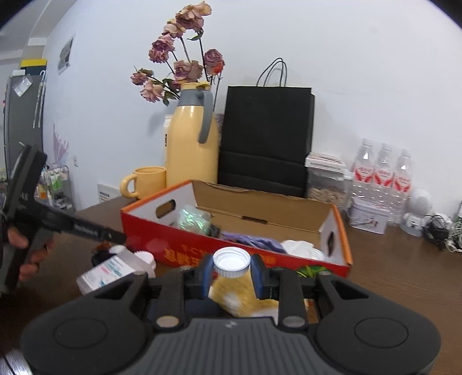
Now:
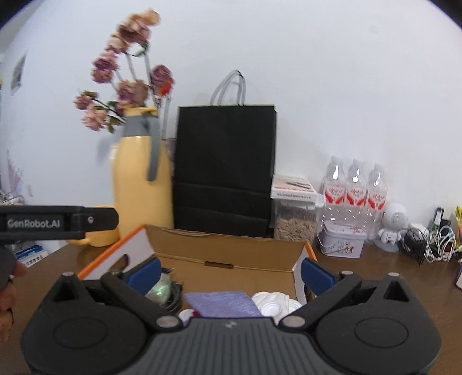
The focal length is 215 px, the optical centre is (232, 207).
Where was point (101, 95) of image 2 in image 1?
[155, 74]
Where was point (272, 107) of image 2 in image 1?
[309, 89]
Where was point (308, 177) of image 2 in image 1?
[341, 157]
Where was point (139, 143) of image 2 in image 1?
[192, 111]
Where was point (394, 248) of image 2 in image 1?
[418, 233]
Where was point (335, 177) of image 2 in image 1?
[365, 158]
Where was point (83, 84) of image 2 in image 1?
[136, 64]
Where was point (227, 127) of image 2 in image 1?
[270, 105]
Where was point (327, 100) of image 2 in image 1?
[360, 88]
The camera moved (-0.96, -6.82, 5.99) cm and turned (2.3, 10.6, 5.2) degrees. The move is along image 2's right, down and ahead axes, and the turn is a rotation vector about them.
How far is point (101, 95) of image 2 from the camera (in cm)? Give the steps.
In image 1: (155, 74)
Lens distortion: too large to triangulate
Depth by eye ≈ 67.0 cm
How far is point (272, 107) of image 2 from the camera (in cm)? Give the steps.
In image 1: (309, 89)
Lens distortion: too large to triangulate
Depth by eye ≈ 42.3 cm
